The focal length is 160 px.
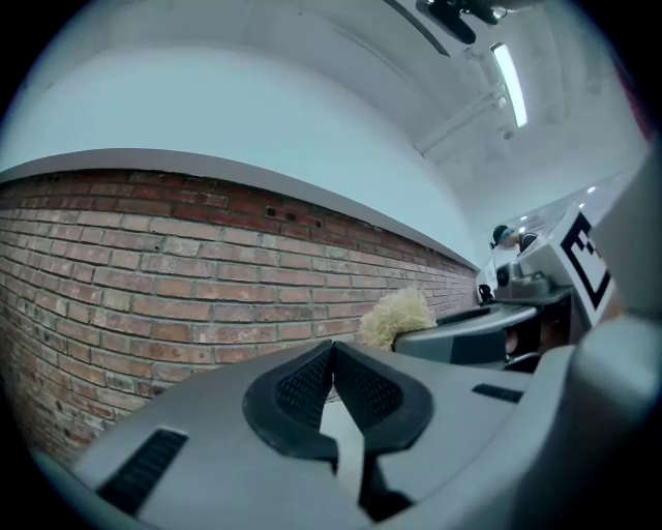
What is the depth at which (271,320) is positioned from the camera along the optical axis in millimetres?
449

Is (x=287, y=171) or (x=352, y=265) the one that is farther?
(x=352, y=265)

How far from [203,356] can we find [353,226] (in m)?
0.766

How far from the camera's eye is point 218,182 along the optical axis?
0.451m

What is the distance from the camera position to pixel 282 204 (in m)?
0.572

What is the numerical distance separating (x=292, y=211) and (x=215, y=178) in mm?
301

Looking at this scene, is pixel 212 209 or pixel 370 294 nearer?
pixel 212 209

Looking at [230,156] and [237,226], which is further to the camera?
[237,226]

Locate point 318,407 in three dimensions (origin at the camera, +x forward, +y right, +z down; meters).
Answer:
(0.077, -0.009, 0.089)

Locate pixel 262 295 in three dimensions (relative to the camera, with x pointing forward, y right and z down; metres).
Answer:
(0.456, -0.215, 0.095)

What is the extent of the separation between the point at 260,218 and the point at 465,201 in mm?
3760

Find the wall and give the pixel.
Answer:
(154,268)

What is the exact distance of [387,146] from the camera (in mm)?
1024

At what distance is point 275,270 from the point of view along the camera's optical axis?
0.498 m

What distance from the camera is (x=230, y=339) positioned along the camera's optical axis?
37.1cm

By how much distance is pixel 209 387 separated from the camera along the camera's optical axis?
4.1 centimetres

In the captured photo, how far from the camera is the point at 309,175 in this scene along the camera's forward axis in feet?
1.626

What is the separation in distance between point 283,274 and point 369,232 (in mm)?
512
